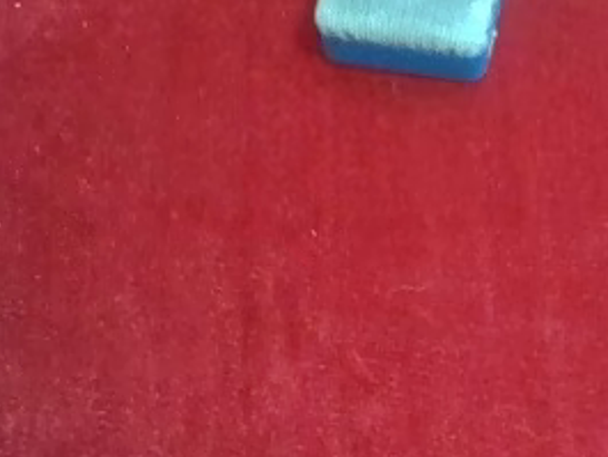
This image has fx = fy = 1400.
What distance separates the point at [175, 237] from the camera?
I'd say 42.2 centimetres.

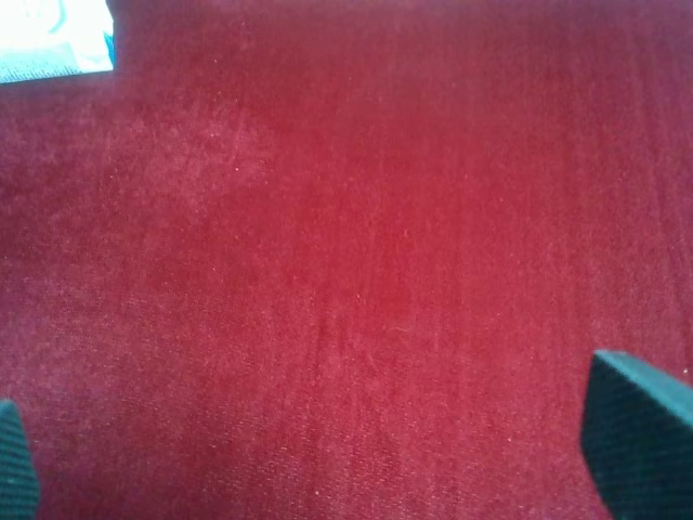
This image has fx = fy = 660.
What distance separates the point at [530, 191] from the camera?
I'd say 46.1 centimetres.

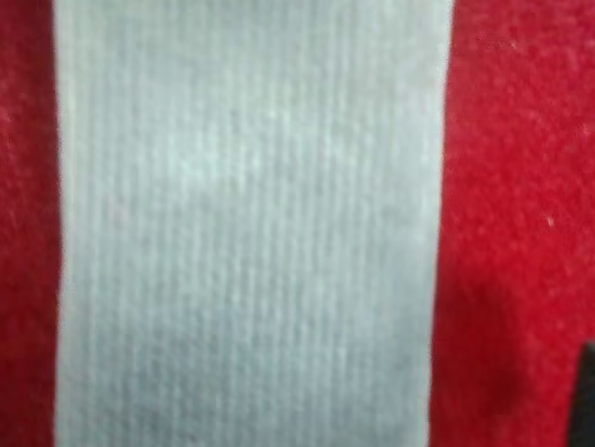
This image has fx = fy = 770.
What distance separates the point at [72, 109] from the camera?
I'd say 10.4 centimetres.

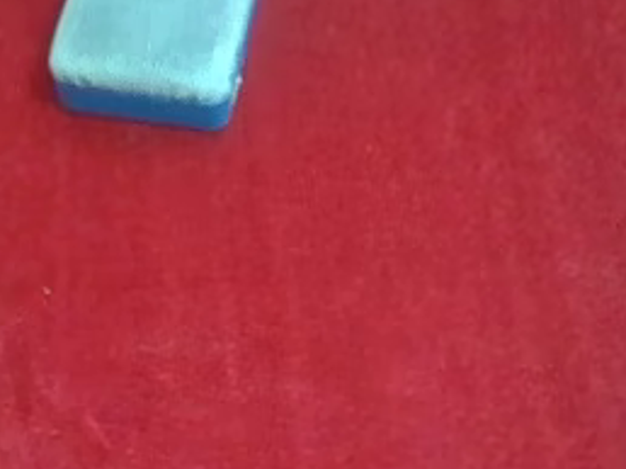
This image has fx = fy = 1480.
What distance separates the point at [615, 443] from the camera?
I'd say 39.5 centimetres.

